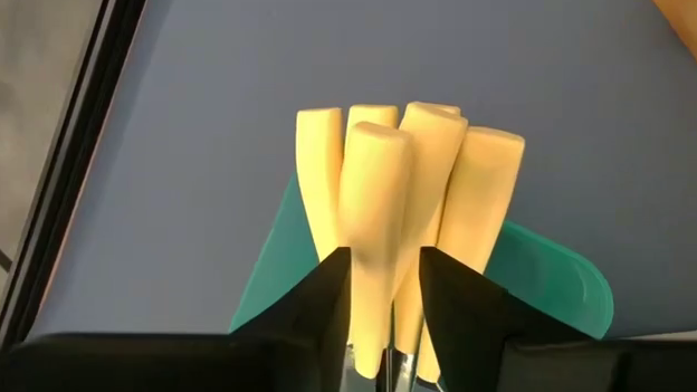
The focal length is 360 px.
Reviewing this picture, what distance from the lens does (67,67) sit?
1.48 metres

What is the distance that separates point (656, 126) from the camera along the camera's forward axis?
0.542ft

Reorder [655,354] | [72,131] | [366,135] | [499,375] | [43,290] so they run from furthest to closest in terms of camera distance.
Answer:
[43,290]
[72,131]
[366,135]
[499,375]
[655,354]

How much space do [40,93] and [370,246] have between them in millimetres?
2006

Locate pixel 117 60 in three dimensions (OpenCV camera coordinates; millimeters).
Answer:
(-176, -103, 276)

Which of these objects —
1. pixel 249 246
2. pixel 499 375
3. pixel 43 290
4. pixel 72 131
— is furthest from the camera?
pixel 43 290

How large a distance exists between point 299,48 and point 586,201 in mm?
184

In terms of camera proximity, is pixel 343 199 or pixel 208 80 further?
pixel 208 80

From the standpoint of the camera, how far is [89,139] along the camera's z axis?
0.950ft

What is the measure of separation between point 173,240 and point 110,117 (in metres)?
0.12

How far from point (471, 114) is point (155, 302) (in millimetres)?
260

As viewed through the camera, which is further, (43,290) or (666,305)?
(43,290)

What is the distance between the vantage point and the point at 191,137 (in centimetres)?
25.9

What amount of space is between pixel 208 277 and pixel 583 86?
256mm

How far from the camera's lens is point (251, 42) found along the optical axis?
24.0 cm

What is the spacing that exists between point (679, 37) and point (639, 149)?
2.03 inches

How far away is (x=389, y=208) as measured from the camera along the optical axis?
10.1 cm

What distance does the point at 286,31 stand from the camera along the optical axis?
23.1 cm

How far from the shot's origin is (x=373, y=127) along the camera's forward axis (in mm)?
101

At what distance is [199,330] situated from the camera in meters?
0.26

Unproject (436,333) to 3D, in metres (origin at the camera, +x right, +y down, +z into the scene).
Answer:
(0.022, 0.034, 0.090)

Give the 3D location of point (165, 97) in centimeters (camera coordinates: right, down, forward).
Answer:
(-13.5, -7.3, 26.7)

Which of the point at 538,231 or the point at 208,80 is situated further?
the point at 208,80
